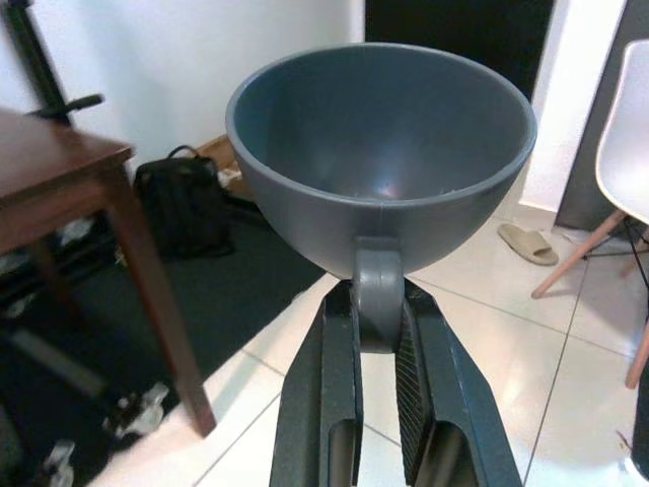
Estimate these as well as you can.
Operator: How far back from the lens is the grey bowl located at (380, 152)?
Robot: 17.6 centimetres
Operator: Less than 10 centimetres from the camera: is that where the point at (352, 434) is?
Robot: yes
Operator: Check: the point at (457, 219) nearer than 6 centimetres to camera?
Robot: no
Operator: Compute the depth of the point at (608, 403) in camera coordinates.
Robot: 86.4 centimetres
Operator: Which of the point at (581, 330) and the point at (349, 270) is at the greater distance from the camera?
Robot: the point at (581, 330)
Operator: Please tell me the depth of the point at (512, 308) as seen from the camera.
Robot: 109.3 centimetres
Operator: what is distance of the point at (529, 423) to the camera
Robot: 84.2 centimetres
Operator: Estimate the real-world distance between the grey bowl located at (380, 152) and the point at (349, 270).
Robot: 8.0 centimetres
